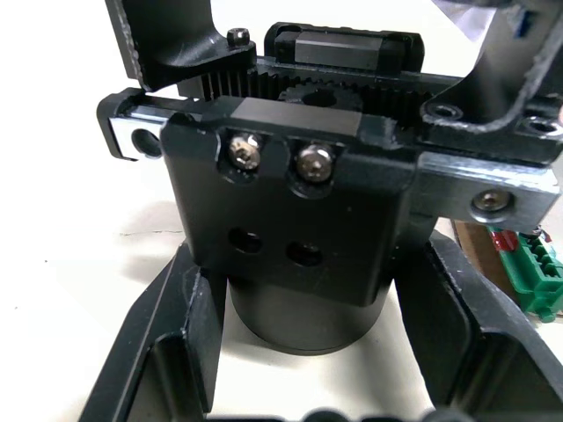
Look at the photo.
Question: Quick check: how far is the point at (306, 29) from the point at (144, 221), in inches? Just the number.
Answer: 3.4

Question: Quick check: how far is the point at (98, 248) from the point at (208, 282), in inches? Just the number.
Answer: 2.6

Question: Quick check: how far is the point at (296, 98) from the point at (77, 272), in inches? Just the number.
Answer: 3.5

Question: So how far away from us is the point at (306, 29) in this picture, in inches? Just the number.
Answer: 3.0

